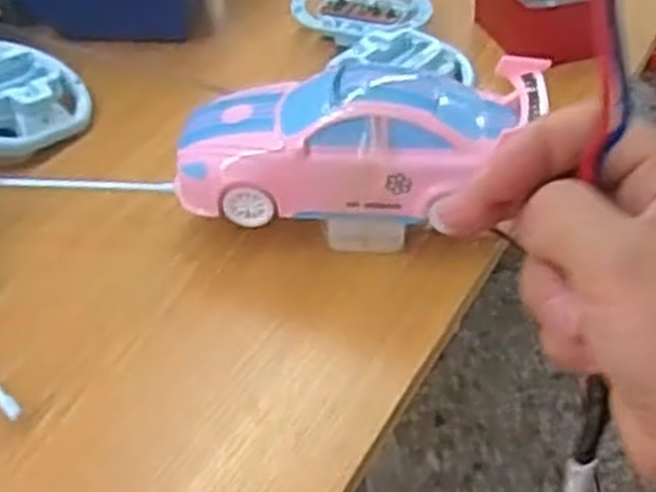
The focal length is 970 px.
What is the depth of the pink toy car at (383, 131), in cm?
52.7
